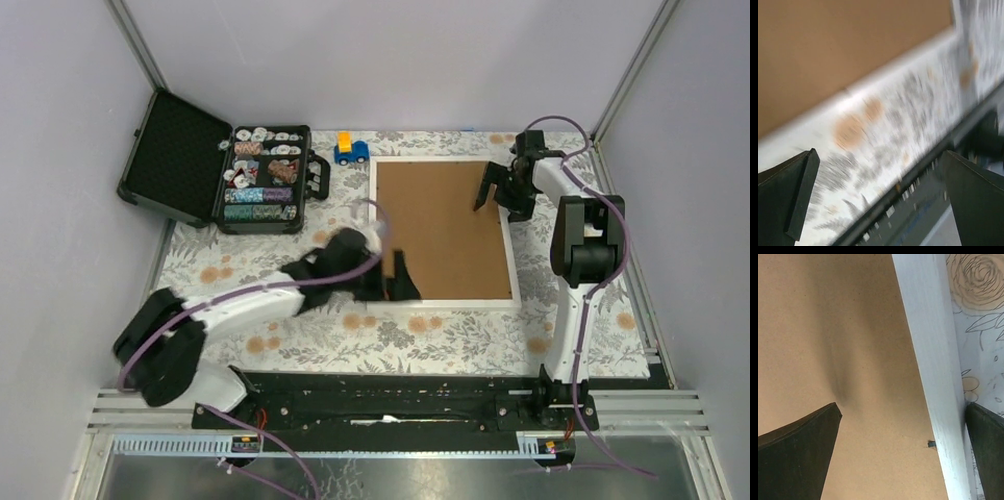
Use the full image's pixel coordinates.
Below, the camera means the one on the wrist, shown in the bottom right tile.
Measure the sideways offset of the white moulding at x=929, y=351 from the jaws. 0.6 inches to the right
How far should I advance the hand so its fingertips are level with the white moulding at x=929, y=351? Around 0.4 inches
